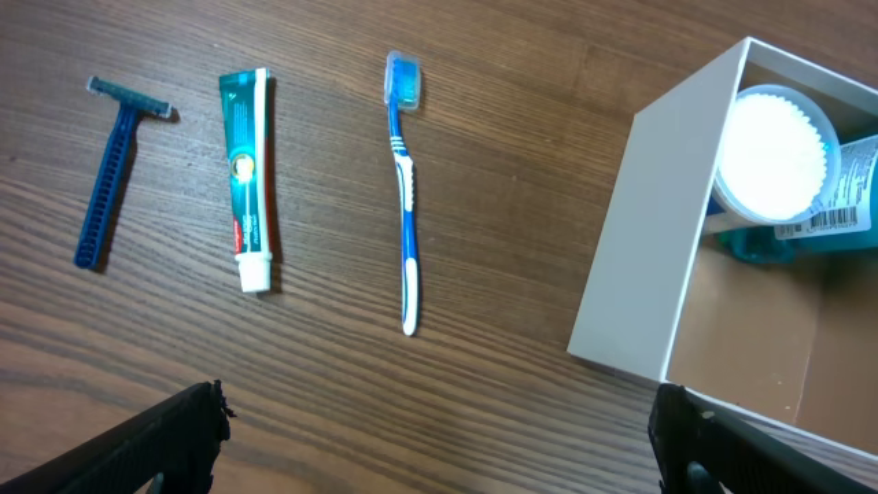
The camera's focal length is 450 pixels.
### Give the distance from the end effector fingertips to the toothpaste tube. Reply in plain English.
From the end effector fingertips to the toothpaste tube it is 22.6 centimeters.

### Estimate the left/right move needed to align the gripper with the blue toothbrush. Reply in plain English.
The off-center distance of the blue toothbrush from the gripper centerline is 2.1 centimeters left.

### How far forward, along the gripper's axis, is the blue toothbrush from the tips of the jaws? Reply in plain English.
Looking down the gripper's axis, the fingertips are behind the blue toothbrush by 20.5 centimeters.

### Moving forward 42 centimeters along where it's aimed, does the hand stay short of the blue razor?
nope

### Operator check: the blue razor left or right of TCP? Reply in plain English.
The blue razor lies to the gripper's left.

